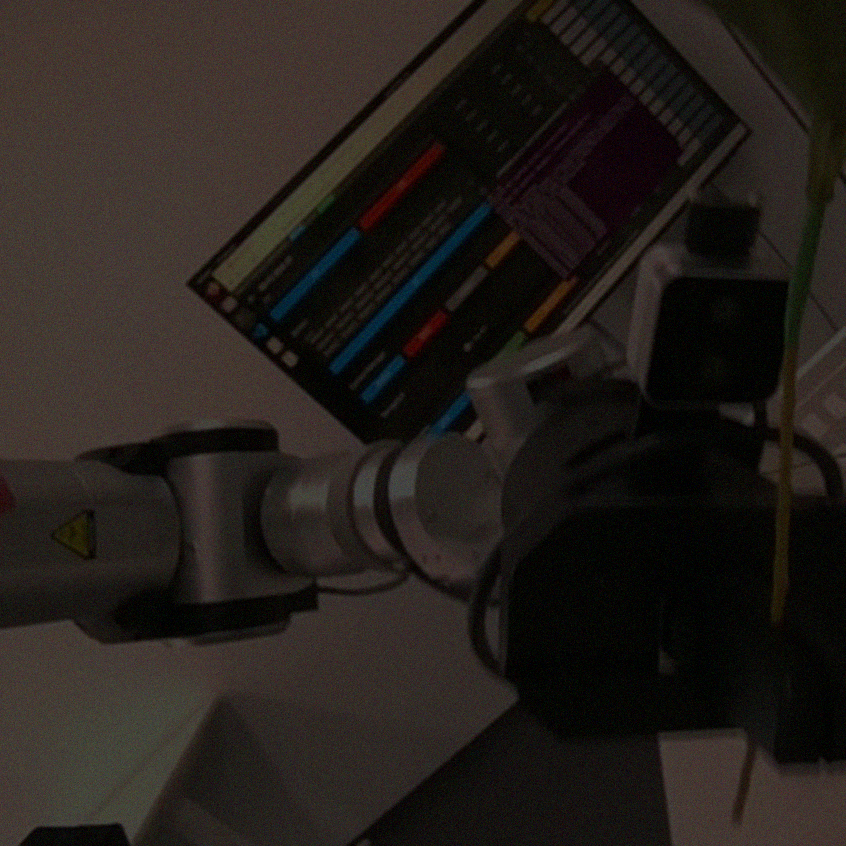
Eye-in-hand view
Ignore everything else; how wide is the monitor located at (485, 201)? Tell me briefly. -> Somewhere near 60 cm.
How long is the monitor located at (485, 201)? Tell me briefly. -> close to 110 cm
